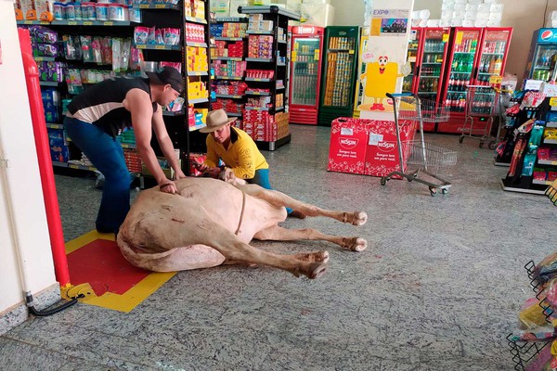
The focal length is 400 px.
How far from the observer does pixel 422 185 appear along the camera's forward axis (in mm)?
5320

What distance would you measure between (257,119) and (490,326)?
5.38m

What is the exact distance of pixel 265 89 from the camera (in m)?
7.20

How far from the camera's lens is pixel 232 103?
24.7 feet

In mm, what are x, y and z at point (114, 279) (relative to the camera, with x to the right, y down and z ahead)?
(-1136, 653, 2783)

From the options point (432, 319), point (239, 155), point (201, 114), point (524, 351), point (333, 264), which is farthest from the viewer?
point (201, 114)

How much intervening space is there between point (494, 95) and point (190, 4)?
6755 mm

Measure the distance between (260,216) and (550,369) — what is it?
82.5 inches

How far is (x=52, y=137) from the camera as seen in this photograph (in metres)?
5.16

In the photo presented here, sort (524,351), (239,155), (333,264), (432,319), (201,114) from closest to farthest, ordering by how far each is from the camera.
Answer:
1. (524,351)
2. (432,319)
3. (333,264)
4. (239,155)
5. (201,114)

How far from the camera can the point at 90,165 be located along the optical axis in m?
5.03

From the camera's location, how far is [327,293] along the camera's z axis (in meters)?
2.68

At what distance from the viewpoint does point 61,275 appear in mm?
2572

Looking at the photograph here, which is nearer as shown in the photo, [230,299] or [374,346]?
[374,346]

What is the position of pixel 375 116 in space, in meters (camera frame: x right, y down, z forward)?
(1.58, -1.12, 6.53)

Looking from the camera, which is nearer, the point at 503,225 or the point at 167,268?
the point at 167,268

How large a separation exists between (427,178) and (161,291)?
4.19m

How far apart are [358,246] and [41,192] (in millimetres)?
2294

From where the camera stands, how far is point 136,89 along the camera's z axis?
306 centimetres

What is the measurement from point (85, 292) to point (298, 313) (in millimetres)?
1384

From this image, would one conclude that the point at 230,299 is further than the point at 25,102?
Yes

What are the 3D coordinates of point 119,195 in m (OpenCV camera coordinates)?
(-1.38, 0.08, 3.48)

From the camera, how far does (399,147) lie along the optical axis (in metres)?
5.12
